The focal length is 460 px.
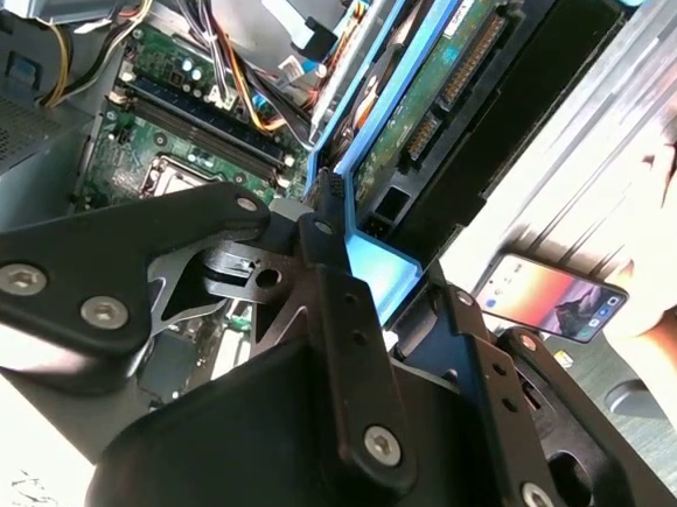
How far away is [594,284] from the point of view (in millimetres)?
489

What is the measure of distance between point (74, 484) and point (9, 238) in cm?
3.7

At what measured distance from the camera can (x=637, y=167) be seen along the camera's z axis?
1.417 feet

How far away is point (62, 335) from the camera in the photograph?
61 millimetres

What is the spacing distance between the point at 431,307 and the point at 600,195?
1.329 feet

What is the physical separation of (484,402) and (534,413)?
0.032 metres

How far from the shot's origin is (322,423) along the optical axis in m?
0.067

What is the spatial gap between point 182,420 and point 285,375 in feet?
0.061

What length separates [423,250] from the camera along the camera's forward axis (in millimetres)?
131

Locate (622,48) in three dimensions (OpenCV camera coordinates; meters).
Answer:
(0.237, -0.171, 0.382)

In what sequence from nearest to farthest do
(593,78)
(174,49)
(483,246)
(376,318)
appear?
1. (376,318)
2. (174,49)
3. (593,78)
4. (483,246)

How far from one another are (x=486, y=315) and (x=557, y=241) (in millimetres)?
109

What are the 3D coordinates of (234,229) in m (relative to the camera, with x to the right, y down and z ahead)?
(-0.022, -0.005, 0.099)

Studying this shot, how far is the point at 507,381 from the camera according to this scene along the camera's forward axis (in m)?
0.089

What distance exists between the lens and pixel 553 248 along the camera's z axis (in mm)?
477

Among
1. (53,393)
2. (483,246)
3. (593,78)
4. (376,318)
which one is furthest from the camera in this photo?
(483,246)

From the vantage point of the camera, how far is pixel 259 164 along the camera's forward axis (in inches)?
15.87

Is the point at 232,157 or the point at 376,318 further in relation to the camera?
the point at 232,157

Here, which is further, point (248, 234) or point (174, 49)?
point (174, 49)

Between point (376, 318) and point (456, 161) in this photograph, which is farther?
point (456, 161)

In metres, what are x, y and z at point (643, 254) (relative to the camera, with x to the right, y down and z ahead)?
(0.319, 0.001, 0.480)

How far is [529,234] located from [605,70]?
0.161 meters

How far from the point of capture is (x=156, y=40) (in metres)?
0.361
